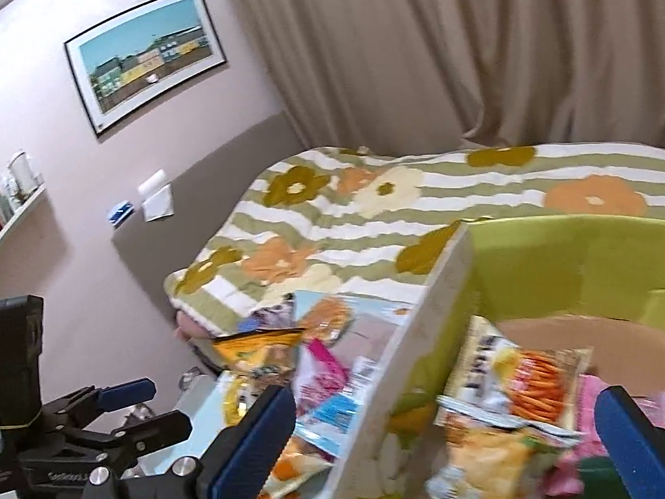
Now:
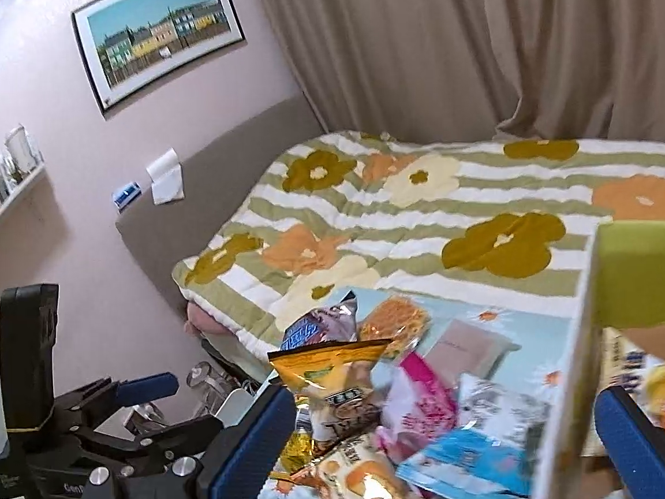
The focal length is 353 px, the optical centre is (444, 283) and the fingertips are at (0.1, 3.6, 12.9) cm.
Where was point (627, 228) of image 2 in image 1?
[499, 224]
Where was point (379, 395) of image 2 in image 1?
[293, 372]
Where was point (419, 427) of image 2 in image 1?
[316, 396]
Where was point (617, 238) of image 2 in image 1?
[487, 233]
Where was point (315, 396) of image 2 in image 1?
[243, 370]
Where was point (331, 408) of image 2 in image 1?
[254, 380]
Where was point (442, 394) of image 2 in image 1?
[340, 372]
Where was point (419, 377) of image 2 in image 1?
[323, 358]
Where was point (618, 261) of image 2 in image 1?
[492, 256]
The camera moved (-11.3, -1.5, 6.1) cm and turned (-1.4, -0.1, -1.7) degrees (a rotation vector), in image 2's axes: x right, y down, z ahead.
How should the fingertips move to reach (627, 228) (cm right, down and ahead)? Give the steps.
Match in image 1: (499, 224)
Lens distortion: too large to triangulate
Depth by eye ≈ 29.2 cm
Right of the camera ≈ 16.9 cm
Down from the camera ≈ -5.1 cm
From the fingertips = (right, down, depth) - fingertips = (16.9, -5.1, 29.2) - (0.1, 3.6, 12.9) = (16.8, -8.7, 16.3) cm
Would the fingertips close on that exact spot? no
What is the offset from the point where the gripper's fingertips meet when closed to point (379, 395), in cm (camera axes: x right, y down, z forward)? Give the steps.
Match in image 1: (293, 372)
Lens distortion: too large to triangulate
Depth by eye ≈ 31.2 cm
Right of the camera ≈ -6.0 cm
Down from the camera ≈ 10.4 cm
From the fingertips = (right, down, depth) - fingertips = (-6.0, 10.4, 31.2) - (0.1, 3.6, 12.9) = (-6.1, 6.8, 18.3) cm
Would the fingertips close on that exact spot? no
